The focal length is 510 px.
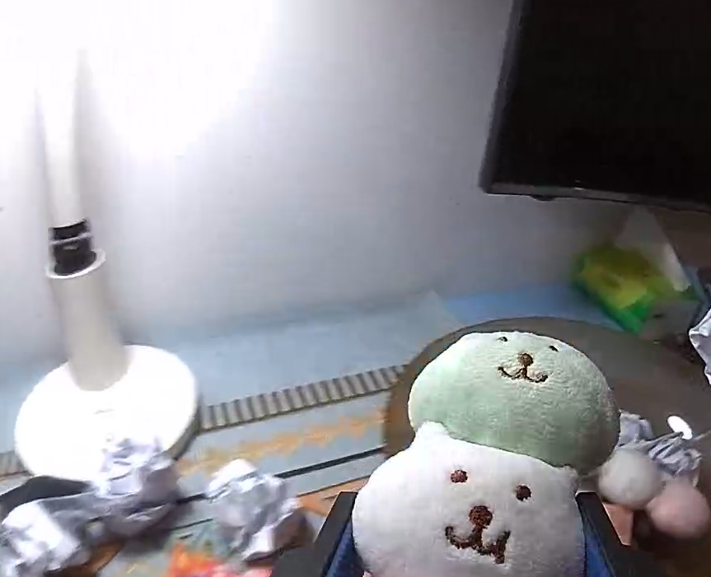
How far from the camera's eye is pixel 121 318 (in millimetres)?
415

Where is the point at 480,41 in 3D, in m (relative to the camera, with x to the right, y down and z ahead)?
(0.101, -0.230, 0.415)

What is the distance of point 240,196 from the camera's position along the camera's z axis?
41.6 cm

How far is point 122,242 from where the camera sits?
1.289 feet

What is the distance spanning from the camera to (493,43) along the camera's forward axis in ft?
1.371

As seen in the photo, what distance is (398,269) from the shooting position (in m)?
0.500

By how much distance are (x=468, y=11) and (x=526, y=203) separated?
218 millimetres

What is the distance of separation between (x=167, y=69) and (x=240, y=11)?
68mm

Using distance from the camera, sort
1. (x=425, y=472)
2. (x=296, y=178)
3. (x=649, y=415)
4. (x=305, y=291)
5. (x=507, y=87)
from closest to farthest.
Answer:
(x=425, y=472)
(x=649, y=415)
(x=507, y=87)
(x=296, y=178)
(x=305, y=291)

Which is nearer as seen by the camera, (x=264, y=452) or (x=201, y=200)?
(x=264, y=452)

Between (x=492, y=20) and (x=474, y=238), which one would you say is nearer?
(x=492, y=20)

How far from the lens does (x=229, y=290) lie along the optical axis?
44.7 centimetres

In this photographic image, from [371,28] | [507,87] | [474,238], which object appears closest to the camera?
[507,87]

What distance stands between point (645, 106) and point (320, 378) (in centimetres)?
36.2

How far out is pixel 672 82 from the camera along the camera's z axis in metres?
0.363

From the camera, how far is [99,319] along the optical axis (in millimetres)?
341

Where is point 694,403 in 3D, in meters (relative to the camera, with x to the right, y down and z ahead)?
(0.242, 0.077, 0.297)

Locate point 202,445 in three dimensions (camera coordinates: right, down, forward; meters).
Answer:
(-0.112, 0.105, 0.336)

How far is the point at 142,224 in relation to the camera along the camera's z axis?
39.4 centimetres

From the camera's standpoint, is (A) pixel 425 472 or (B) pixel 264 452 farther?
(B) pixel 264 452

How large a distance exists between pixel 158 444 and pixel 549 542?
28.9 centimetres

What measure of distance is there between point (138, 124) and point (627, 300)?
50.9 cm

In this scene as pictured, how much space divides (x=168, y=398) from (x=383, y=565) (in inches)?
11.90
